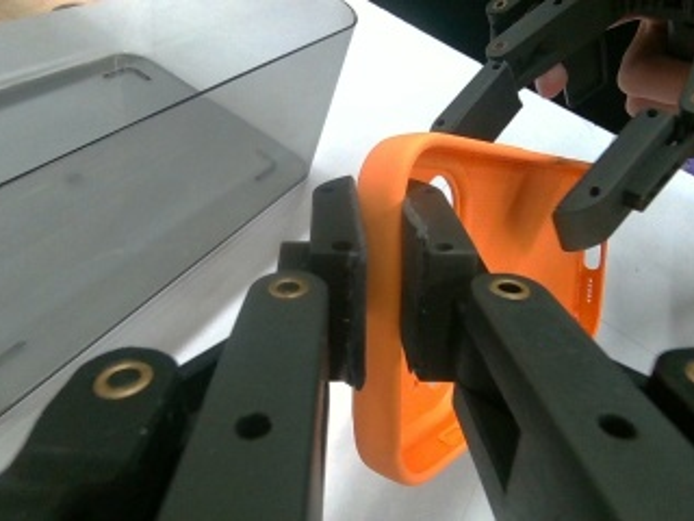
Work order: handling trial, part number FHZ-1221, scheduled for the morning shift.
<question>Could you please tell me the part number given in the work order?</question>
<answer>The part number in the work order is FHZ-1221.</answer>
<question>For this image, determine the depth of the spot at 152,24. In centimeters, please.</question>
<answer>35.3</answer>
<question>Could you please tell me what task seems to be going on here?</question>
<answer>Gripping and handling a phone case</answer>
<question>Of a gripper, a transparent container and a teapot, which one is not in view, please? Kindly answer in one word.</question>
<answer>Teapot</answer>
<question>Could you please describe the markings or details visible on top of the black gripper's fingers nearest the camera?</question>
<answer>The black fingers have round holes, some of them lined with brass-coloured rings.</answer>
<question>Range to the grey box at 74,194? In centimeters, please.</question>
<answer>13.1</answer>
